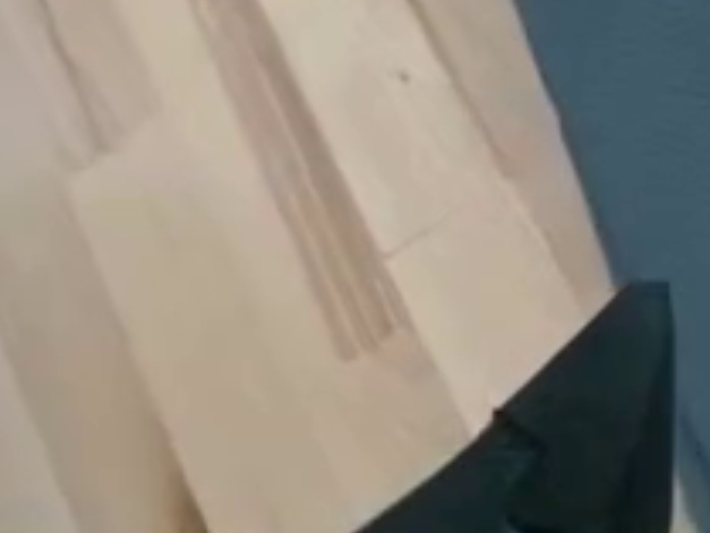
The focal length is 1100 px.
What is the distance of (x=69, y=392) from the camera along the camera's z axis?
0.39 meters

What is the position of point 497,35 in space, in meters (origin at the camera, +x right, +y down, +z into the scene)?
(0.039, -0.064, 0.305)

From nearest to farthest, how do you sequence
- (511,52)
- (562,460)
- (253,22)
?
1. (562,460)
2. (511,52)
3. (253,22)

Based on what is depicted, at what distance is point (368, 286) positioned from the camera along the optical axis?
332mm

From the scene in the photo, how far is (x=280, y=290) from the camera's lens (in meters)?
0.35

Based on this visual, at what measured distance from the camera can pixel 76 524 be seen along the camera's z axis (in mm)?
394

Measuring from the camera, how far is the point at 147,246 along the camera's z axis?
37.4 centimetres

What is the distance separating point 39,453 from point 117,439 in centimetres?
3.2

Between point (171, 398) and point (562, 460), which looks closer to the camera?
point (562, 460)

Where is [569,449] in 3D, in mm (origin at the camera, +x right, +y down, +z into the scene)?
(13, 12, 70)

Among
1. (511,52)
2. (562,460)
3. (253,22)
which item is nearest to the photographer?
(562,460)

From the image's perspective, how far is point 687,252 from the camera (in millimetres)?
279

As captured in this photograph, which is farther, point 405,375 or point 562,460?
point 405,375

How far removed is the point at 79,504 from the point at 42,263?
7.8 cm

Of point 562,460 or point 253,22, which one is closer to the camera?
point 562,460

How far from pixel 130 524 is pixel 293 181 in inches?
4.79

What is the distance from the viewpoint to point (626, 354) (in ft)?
0.27

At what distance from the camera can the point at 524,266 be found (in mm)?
304

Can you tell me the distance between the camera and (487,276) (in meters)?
0.31

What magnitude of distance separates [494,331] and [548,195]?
0.134 ft

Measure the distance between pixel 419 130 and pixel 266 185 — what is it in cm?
5.4

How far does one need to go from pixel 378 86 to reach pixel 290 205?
4.6 cm

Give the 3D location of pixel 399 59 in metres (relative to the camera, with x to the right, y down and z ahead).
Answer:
(0.013, -0.060, 0.323)
